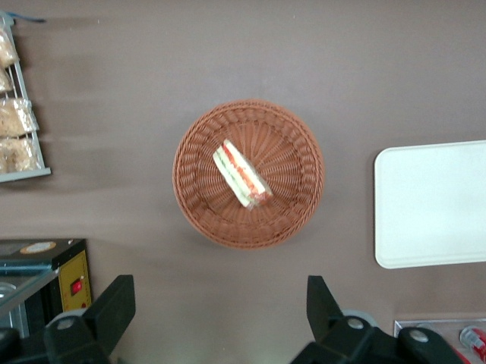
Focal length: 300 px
Q1. Distance the end effector must still advance to draw even with the sandwich? No need to be exact. Answer in a sentence.
A1. Measured along the approach axis, the fingertips are short of the sandwich by 0.35 meters.

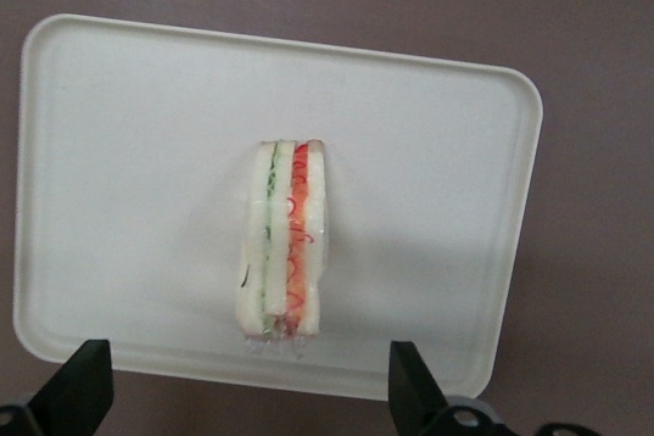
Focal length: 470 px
Q2. Distance the end effector must still advance to draw even with the tray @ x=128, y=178? No need to be exact. Answer in a sentence.
A2. Measured along the approach axis, the fingertips are short of the tray by 0.20 meters.

